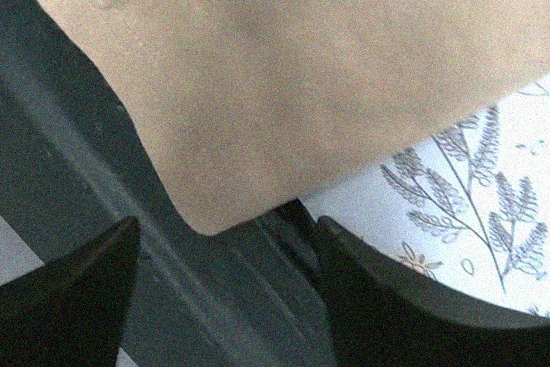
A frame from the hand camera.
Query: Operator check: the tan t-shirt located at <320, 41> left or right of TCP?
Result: Right
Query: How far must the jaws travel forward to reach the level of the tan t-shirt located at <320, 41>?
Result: 1 in
